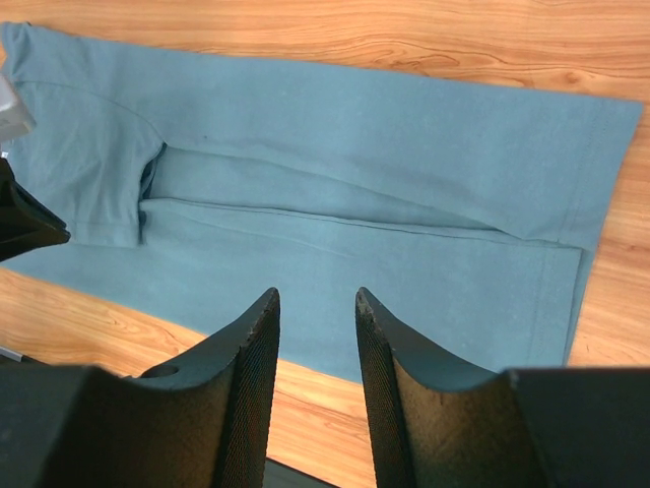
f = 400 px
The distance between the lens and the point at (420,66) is 0.318 metres.
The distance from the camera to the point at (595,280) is 0.280 metres.
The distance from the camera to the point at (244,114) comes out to 0.371 metres.
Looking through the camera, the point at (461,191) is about 0.308 metres away.
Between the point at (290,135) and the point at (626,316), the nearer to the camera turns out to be the point at (626,316).
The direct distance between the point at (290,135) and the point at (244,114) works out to 0.054 metres.
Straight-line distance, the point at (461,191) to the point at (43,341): 0.514 metres.
